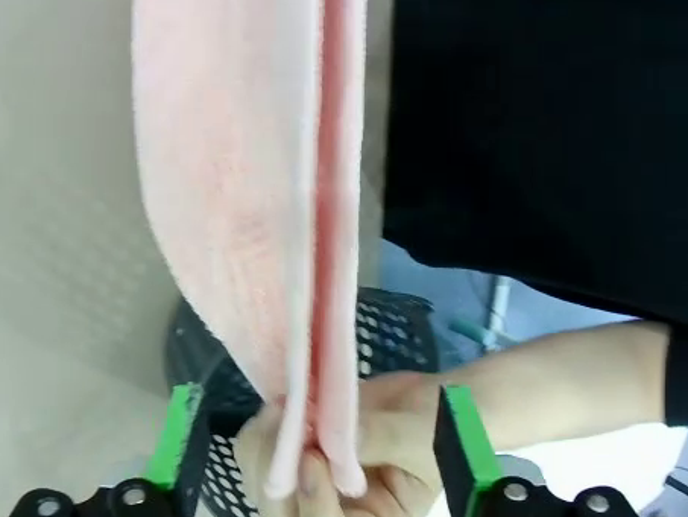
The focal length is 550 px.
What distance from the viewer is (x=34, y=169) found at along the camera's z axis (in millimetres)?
455

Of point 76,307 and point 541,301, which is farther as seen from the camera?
point 541,301

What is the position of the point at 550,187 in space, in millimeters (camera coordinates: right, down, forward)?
(191, -65, 482)

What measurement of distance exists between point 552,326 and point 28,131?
237.3cm

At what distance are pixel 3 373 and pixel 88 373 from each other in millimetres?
93

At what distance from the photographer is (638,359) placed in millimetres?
422

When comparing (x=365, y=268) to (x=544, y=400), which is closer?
(x=544, y=400)

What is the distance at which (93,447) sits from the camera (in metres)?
0.55

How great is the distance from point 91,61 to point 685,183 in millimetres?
527

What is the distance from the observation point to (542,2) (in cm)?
45.5

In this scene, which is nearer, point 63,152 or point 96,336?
point 63,152

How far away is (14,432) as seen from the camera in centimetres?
49.4

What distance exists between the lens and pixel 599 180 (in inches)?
17.14

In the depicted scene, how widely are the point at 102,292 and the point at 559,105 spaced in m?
0.47

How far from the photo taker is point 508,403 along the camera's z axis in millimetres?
401

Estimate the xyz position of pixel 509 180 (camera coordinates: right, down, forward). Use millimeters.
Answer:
(164, -77, 523)

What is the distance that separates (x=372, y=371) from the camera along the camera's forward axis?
585 mm

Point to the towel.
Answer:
(242,123)
